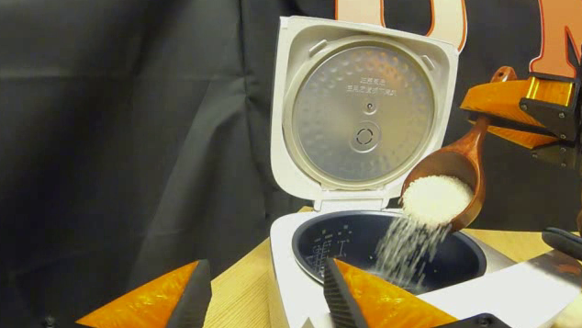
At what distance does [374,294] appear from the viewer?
11.4 cm

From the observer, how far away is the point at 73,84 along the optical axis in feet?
1.292

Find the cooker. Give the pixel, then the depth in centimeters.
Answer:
(385, 262), 37.3 centimeters

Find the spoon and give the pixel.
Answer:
(444,166)

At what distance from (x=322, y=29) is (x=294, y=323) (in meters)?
0.303

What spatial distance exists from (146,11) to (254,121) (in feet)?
1.278

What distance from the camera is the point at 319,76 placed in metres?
0.311

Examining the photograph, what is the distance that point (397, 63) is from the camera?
316mm

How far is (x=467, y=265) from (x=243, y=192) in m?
0.545

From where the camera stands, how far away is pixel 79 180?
0.436 meters

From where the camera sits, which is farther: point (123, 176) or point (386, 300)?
point (123, 176)

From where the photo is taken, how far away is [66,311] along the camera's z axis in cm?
40.9

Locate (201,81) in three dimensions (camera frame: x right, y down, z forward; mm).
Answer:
(-207, -217, 636)

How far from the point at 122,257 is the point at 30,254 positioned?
20.3 centimetres

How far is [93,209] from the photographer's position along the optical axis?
1.526 ft

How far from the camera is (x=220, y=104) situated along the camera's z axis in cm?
66.5

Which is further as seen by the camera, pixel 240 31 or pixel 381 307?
pixel 240 31

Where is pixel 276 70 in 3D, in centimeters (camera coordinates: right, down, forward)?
(-1.4, -11.0, 29.1)

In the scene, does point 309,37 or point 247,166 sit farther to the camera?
point 247,166
